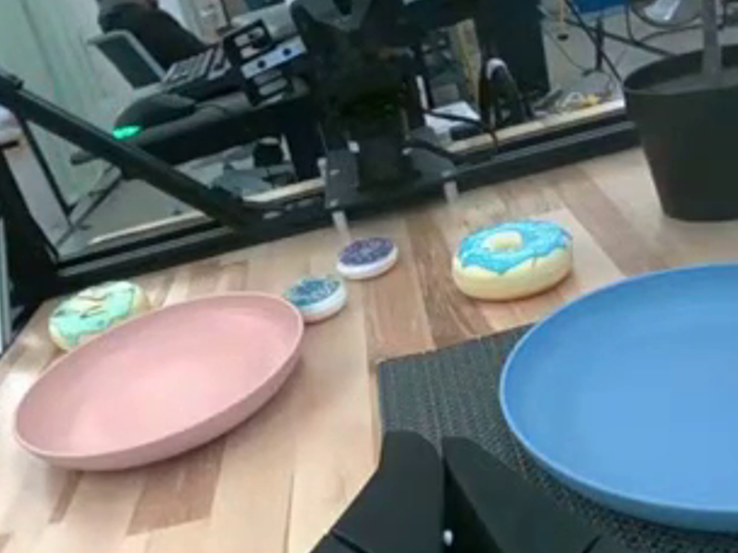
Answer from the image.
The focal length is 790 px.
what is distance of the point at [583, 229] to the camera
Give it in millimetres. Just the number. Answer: 602
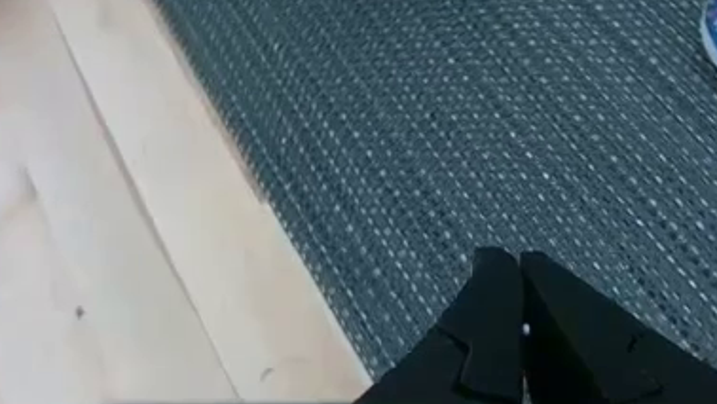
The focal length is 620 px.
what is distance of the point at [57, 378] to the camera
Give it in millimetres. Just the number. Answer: 275
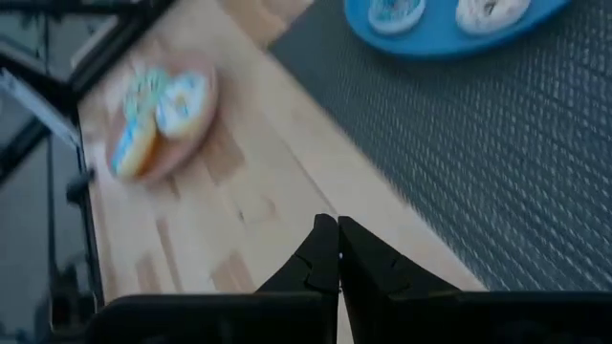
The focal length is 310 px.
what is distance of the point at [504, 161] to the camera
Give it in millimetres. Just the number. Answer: 211
